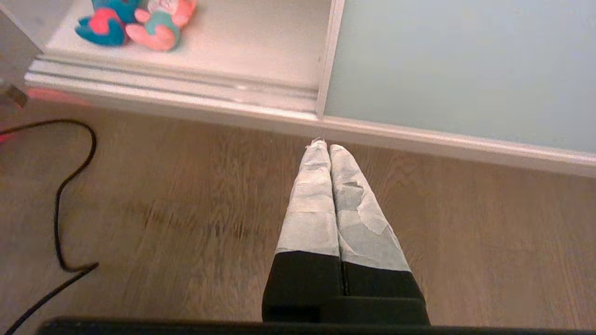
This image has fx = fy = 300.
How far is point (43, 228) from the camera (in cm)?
69.3
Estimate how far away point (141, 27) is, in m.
0.742
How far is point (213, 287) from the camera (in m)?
0.665
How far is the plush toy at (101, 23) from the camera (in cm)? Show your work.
True size ≈ 14.0 cm
Endpoints: (78, 23), (132, 23)
Apparent size = 132 - 78 = 54 px
Distance = focal length · true size / apparent size = 300 · 14.0 / 54 = 77.8 cm
